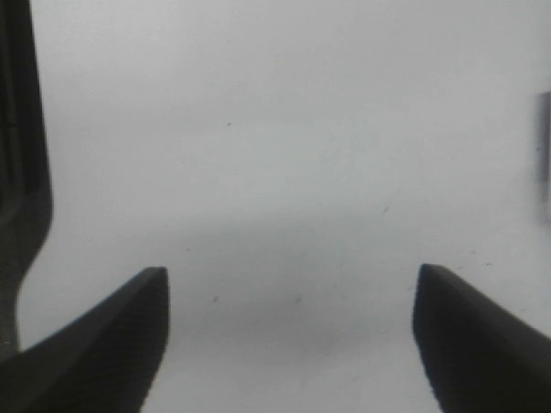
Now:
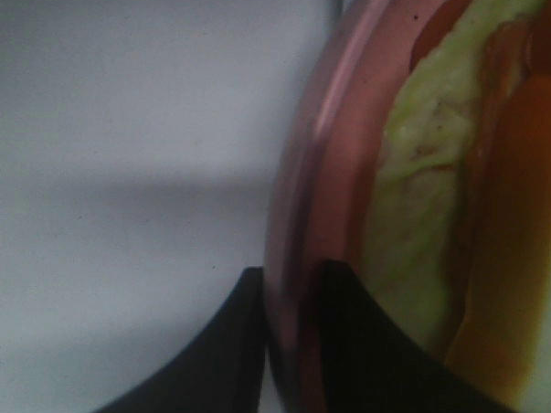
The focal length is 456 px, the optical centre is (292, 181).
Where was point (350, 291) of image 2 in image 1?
on the gripper
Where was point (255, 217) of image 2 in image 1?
out of view
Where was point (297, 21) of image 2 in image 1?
out of view
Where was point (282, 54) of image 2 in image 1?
out of view
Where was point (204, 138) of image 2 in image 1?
out of view
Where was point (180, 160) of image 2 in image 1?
out of view
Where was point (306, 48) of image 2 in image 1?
out of view
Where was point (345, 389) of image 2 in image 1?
on the gripper
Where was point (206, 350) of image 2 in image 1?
on the gripper
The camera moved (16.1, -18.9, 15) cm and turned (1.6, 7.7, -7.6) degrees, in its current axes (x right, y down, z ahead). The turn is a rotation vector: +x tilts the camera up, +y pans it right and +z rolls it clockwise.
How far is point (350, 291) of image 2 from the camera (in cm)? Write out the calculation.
Match in image 1: it moves with the camera, so can't triangulate
Depth ≈ 10.0 cm
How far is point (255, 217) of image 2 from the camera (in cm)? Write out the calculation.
Match in image 1: out of view, so can't triangulate
Depth ≈ 18.9 cm
